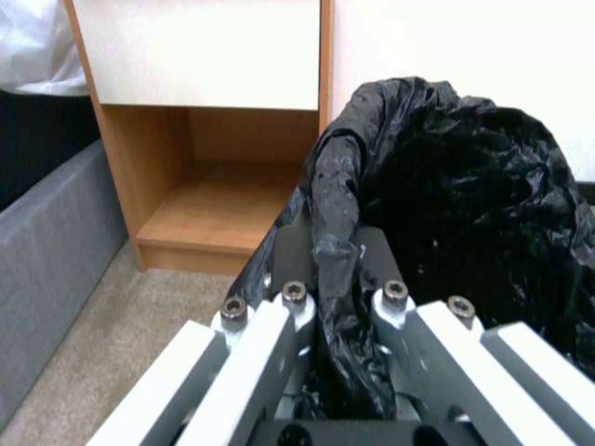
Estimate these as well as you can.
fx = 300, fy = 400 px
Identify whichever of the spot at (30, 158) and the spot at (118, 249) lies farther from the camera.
the spot at (118, 249)
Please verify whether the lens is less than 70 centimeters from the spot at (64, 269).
yep
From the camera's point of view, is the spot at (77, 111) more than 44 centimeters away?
yep
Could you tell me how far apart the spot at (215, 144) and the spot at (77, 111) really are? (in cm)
32.3 centimeters
